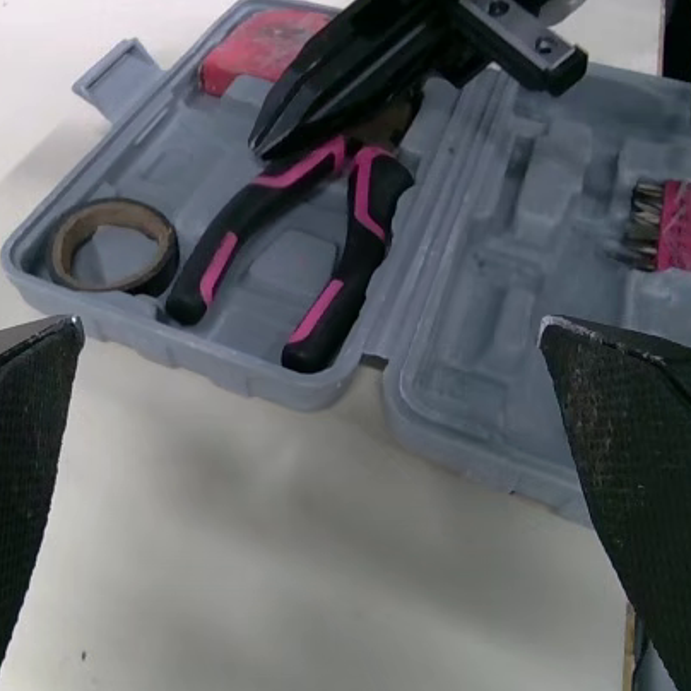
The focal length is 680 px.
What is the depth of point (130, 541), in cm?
17.7
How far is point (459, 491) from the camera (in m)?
0.186
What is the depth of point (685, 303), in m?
0.213
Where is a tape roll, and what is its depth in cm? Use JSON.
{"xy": [79, 226], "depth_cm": 24.0}
